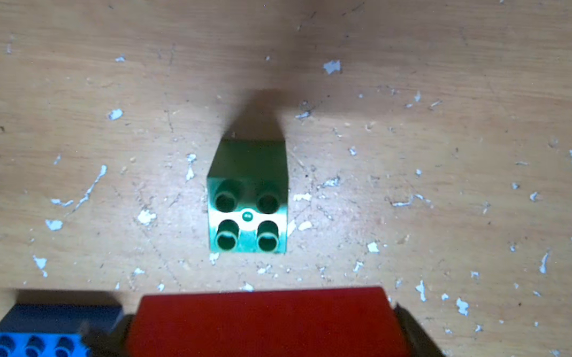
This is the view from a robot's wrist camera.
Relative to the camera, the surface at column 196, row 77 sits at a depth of sixteen centimetres.
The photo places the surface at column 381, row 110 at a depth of seventeen centimetres.
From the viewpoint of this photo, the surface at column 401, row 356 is eight centimetres away.
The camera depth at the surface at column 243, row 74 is sixteen centimetres.
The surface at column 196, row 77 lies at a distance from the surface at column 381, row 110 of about nine centimetres.
